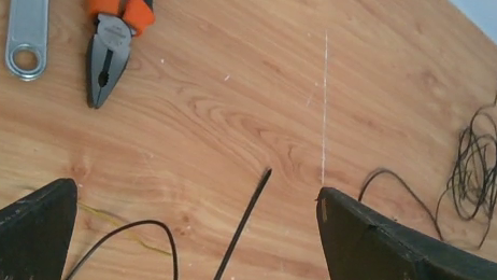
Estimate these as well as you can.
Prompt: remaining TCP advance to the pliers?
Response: 17.3 centimetres

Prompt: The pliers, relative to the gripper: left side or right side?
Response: left

